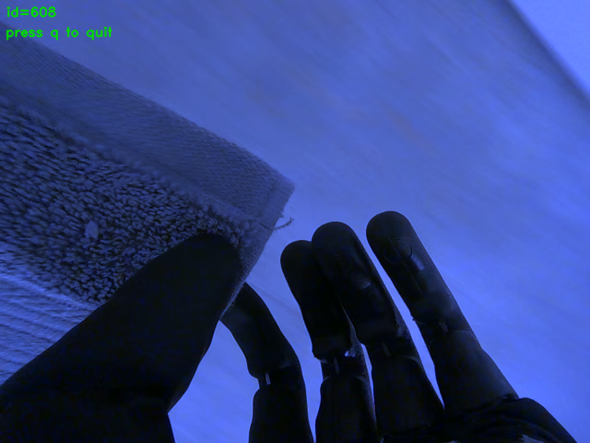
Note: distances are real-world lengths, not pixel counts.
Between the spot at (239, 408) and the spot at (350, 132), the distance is 51.2cm.
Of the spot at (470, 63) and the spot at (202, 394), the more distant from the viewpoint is the spot at (202, 394).
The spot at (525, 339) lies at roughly 69.1cm from the camera.
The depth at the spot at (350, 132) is 53.2cm.
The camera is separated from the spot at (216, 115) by 50.0cm.
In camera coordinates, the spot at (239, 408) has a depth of 64.5cm.
